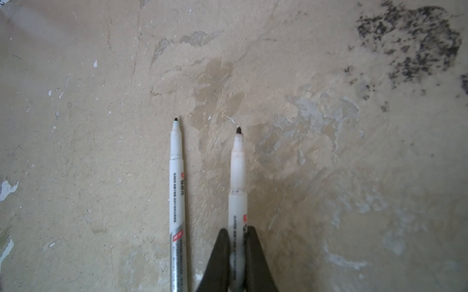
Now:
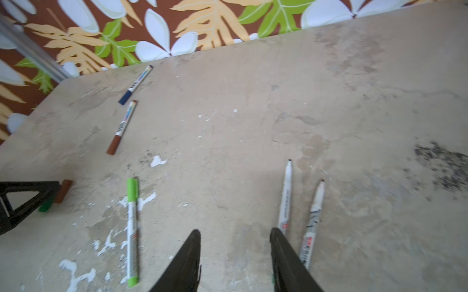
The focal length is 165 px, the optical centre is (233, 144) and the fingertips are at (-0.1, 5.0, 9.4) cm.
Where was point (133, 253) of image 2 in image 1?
out of view
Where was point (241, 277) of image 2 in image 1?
out of view
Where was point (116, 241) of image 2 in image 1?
out of view
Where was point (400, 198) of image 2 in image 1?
[343, 122]
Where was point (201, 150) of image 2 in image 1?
[60, 148]
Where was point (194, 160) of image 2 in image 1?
[53, 169]
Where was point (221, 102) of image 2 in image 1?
[75, 58]
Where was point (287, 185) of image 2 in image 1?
[173, 166]
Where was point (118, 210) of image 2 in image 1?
out of view
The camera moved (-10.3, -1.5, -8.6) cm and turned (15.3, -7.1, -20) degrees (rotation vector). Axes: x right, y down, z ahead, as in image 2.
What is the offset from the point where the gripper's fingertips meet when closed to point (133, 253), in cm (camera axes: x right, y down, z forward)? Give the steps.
In image 1: out of view, so can't triangulate
Depth ≈ 21.2 cm
Right of the camera ≈ -12.9 cm
Down from the camera ≈ 13.1 cm
From the fingertips = (right, down, depth) - fingertips = (-12.9, 13.1, 21.2) - (-0.1, 5.0, 9.4) = (-12.8, 8.1, 11.8) cm
Between the fingers? no
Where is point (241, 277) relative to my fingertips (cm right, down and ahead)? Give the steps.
In image 1: out of view, so can't triangulate
Depth ≈ 17.6 cm
Right of the camera ≈ 0.8 cm
Down from the camera ≈ 13.3 cm
From the fingertips = (right, down, depth) - fingertips = (0.8, 13.3, 17.6) - (-0.1, 5.0, 9.4) = (0.9, 8.3, 8.2) cm
Between the fingers? no
